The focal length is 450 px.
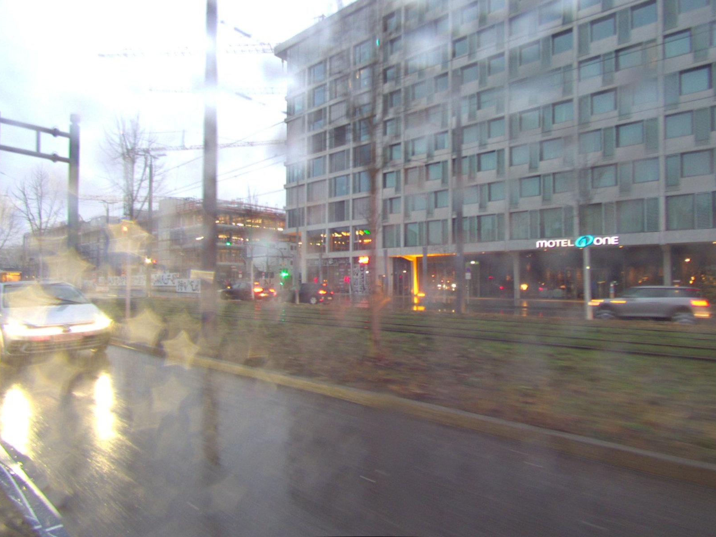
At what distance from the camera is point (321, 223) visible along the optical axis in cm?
5787

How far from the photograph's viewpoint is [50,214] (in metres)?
20.8

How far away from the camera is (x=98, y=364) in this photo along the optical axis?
8666 mm

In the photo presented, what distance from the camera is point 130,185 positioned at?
13.9 metres

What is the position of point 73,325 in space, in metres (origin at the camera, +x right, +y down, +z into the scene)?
(-5.57, 1.08, 8.95)

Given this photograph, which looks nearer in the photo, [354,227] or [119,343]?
[119,343]

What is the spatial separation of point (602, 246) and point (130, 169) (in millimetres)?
32204

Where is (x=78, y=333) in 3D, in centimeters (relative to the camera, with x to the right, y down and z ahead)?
(-537, 122, 880)

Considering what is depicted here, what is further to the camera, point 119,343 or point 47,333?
point 119,343

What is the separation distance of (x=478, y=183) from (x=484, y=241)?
525 cm

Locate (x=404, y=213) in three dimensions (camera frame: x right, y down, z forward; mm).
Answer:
(4888, -5540, 46423)

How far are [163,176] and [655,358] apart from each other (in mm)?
14322

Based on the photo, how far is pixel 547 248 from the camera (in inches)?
1421

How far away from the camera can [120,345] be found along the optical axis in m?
9.84

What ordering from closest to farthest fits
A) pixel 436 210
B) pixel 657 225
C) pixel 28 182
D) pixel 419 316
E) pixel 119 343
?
pixel 119 343 → pixel 419 316 → pixel 28 182 → pixel 657 225 → pixel 436 210

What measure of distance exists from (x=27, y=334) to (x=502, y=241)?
3613cm

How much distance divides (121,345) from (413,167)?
281 inches

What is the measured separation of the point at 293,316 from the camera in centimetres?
1738

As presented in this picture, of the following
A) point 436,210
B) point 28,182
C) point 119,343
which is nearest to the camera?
point 119,343

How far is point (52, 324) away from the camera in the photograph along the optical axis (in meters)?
8.56

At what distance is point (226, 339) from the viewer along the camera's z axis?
10139 mm

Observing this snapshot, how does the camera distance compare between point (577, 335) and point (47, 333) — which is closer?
point (47, 333)

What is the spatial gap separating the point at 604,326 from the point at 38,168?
2385 cm
